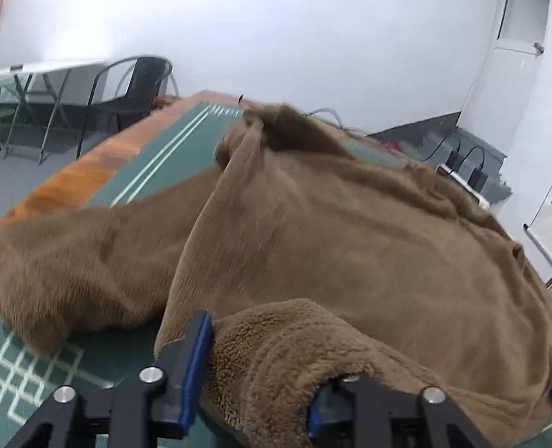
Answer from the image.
Prompt: Give me the depth of the green patterned mat located at (30, 376). In centimetres, please. Reply in plain English.
Response: It's roughly 9.8 cm from the lens.

Prompt: Give me the depth of the table stand black chairs located at (130, 94). In centimetres, please. Reply in plain English.
Response: Roughly 182.1 cm.

Prompt: I'm checking: the brown fleece garment located at (350, 243) further than 10 cm from the camera? Yes or no?
Response: Yes

Prompt: Which is nearer in depth, pixel (338, 84) or pixel (37, 320)? Reply in plain English.
Response: That would be pixel (37, 320).

Prompt: Is pixel (31, 368) farther from the camera than pixel (274, 259)? Yes or no?
Response: No

Prompt: Which is the far one, pixel (204, 424) or pixel (428, 65)? Reply in plain English.
Response: It's pixel (428, 65).

Prompt: Can you tell how far pixel (380, 126) is from the camera (centimetres)? Reply in plain English.
Response: That's 211.0 cm.

